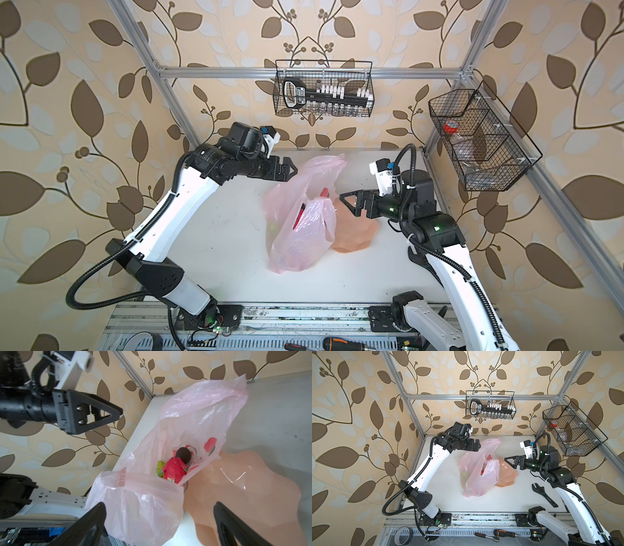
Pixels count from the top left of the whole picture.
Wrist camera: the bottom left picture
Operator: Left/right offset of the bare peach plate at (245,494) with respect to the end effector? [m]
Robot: 0.243 m to the right, approximately.
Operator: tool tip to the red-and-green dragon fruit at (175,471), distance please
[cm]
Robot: That's about 28.5 cm.
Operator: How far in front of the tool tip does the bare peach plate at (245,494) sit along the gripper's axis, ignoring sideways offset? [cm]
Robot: Still 15.8 cm.
